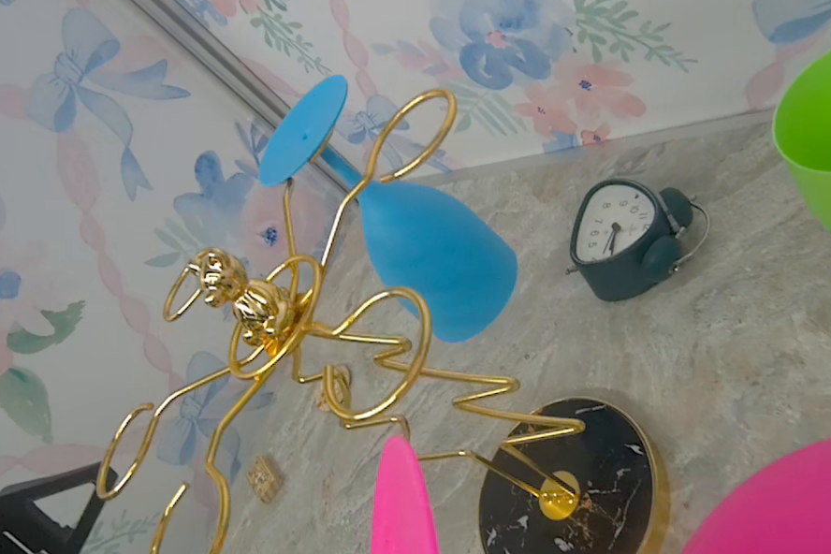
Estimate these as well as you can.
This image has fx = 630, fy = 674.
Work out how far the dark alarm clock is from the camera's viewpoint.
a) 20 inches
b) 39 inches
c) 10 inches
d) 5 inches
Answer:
a
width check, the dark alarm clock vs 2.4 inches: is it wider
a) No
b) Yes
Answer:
b
